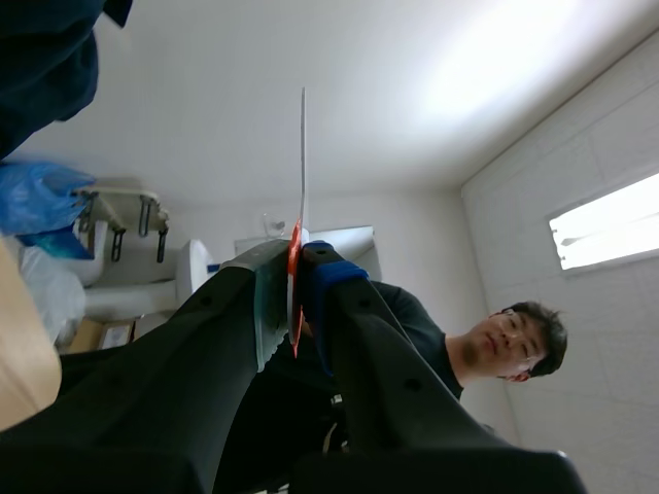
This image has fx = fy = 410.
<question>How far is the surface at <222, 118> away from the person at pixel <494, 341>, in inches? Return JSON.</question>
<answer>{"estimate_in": 49.2}</answer>
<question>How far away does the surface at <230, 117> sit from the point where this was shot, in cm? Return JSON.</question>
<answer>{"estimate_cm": 156.6}</answer>
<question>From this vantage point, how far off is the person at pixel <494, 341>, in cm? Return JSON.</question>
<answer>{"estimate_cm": 98.6}</answer>
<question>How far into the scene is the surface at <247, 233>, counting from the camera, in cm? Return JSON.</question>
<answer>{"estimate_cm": 251.0}</answer>
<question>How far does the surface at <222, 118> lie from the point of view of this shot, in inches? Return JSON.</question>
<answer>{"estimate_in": 61.7}</answer>
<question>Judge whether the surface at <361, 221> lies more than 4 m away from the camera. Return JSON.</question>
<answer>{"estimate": false}</answer>
